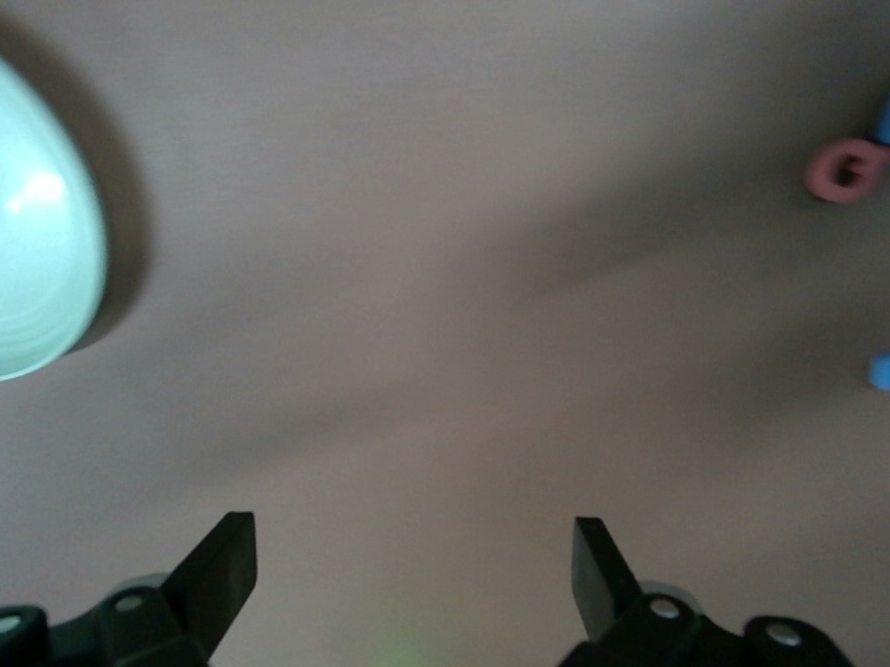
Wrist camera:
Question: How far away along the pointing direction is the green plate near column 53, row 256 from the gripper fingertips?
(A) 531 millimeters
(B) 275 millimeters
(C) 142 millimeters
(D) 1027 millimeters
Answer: C

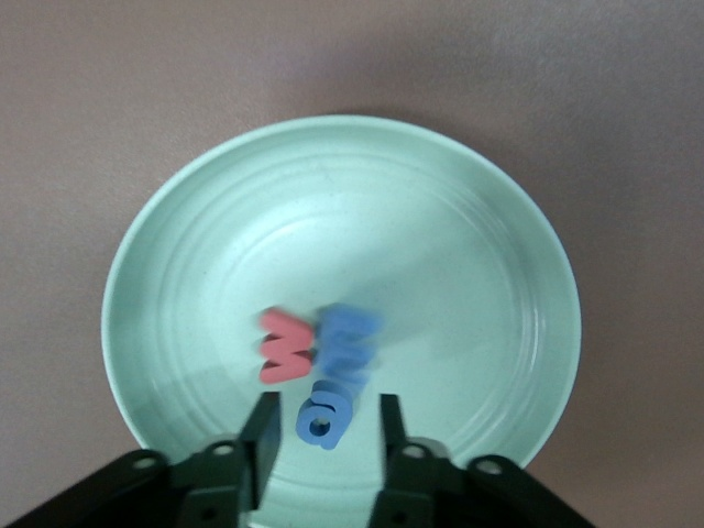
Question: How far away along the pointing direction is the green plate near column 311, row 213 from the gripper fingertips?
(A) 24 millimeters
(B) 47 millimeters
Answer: A

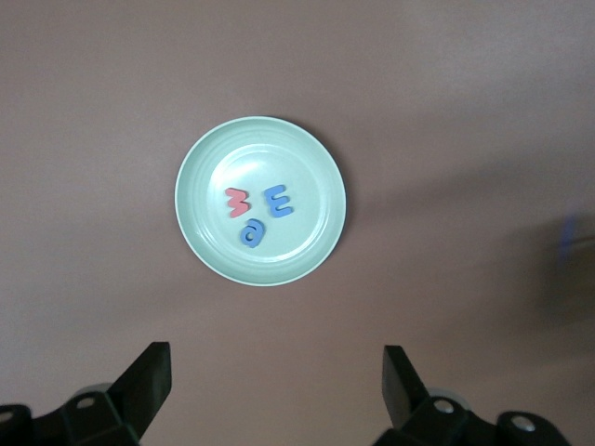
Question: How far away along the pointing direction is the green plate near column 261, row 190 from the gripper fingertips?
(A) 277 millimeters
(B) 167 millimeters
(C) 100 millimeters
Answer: A

